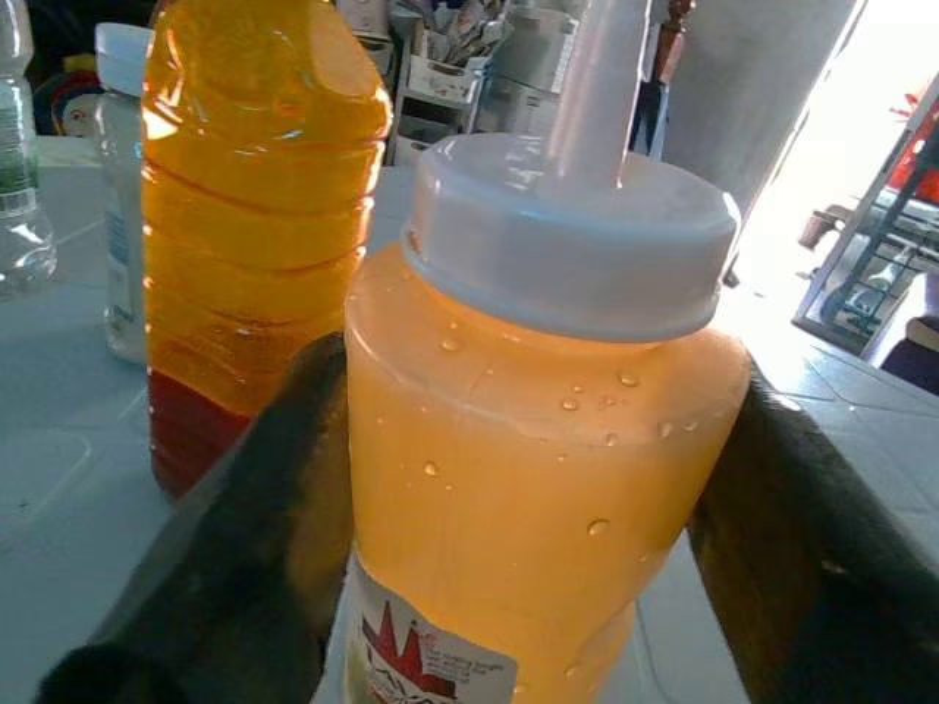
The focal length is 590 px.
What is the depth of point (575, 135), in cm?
6.0
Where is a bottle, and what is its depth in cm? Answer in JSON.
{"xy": [269, 106], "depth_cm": 13.5}
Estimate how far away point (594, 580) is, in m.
0.071
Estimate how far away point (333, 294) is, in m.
0.166
